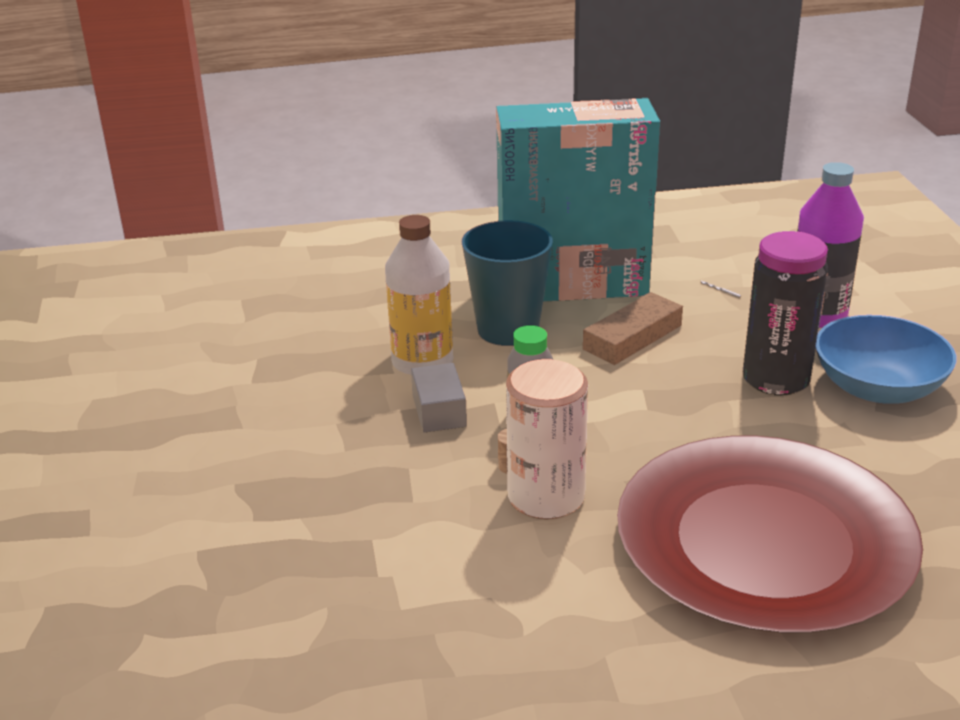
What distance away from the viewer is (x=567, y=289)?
1.32m

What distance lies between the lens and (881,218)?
1.48 m

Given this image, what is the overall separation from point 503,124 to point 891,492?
1.698 ft

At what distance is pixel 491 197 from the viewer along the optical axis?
11.484 feet

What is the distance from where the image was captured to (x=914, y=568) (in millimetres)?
929

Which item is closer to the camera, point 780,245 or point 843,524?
point 843,524

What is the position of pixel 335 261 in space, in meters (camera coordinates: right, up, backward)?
(-0.169, 0.115, -1.415)

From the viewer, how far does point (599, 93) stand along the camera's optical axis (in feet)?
8.64

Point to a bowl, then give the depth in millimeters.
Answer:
(884, 357), 1199 millimeters

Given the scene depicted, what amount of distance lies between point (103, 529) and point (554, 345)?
0.48 metres

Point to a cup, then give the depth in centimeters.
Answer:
(506, 282), 119.7 centimeters

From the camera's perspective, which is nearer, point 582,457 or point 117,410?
point 582,457

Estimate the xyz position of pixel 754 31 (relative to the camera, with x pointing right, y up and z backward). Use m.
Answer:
(0.591, 0.707, -2.612)

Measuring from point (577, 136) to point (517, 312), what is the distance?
0.19 metres

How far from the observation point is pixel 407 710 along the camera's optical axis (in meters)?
0.85

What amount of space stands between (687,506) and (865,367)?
0.29 metres

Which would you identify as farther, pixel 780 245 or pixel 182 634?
pixel 780 245

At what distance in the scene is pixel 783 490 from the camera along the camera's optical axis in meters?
1.03

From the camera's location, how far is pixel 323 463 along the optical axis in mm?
1089
